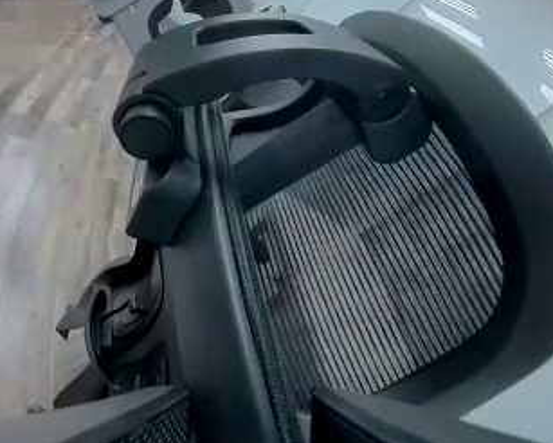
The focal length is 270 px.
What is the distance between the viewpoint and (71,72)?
179.7 cm

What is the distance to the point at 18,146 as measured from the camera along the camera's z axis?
3.775ft

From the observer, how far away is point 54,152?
4.331 ft

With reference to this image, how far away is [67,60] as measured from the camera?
1846mm

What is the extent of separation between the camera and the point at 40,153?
1.237m

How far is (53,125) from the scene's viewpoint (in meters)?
1.404
